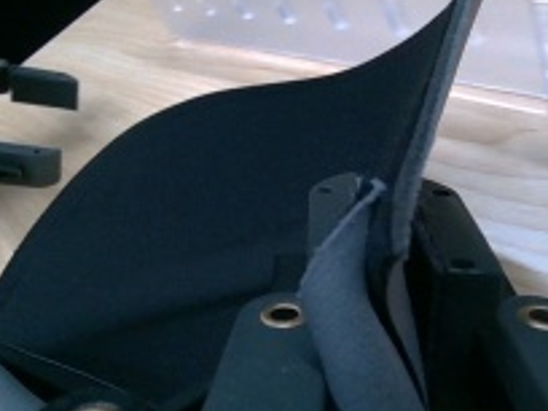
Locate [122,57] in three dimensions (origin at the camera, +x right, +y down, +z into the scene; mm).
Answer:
(-114, -113, 457)

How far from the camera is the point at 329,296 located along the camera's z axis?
7.6 cm

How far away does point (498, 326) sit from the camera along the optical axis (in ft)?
0.235

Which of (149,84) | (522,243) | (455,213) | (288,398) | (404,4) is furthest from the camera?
(149,84)

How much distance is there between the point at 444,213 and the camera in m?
0.092

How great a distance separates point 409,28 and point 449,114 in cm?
4.2

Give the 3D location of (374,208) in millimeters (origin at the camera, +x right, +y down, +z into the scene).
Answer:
(16, 0, 91)

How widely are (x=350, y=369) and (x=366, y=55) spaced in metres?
0.247

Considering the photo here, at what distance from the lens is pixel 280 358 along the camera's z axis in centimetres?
6.9

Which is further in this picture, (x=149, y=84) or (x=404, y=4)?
(x=149, y=84)

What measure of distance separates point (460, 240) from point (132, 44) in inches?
16.84

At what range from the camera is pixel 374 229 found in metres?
0.087

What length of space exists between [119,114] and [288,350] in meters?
0.351

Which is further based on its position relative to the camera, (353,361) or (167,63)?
(167,63)

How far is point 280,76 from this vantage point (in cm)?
33.6

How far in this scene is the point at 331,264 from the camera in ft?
0.267

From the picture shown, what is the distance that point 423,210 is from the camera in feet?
0.305

